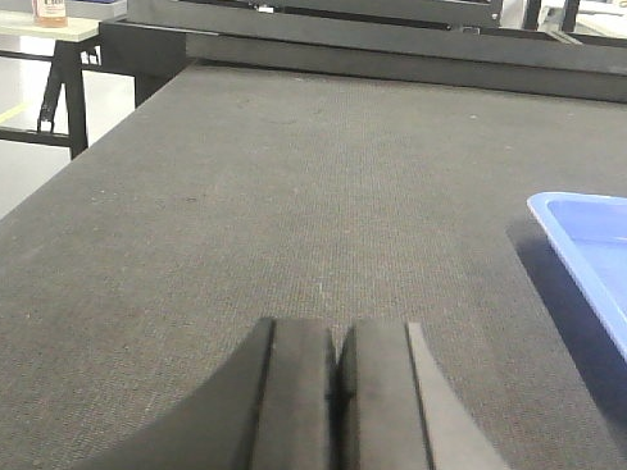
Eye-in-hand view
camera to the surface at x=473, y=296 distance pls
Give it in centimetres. 41.2
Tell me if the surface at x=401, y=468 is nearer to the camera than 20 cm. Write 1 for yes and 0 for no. 1
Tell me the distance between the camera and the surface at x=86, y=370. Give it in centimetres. 31.2
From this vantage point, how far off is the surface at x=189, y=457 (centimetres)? 7.2
